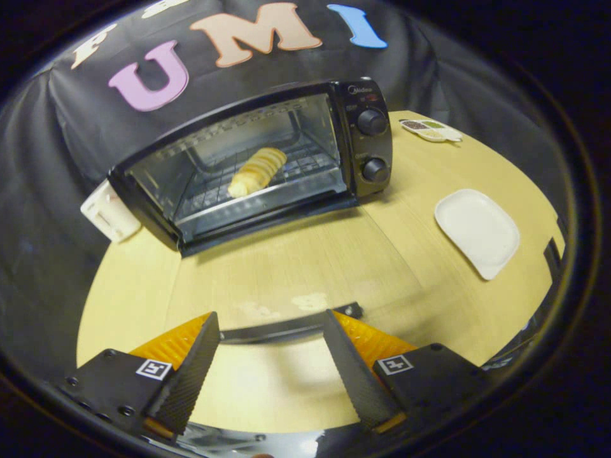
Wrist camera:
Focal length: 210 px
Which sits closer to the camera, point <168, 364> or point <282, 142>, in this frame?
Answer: point <168, 364>
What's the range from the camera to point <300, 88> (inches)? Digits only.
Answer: 6.4
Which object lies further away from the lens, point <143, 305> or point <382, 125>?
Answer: point <143, 305>
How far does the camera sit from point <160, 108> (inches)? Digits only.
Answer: 17.7
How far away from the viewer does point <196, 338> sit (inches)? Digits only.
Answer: 3.5
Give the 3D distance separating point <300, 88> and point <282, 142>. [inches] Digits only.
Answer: 10.8
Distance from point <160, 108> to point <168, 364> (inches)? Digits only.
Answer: 30.8
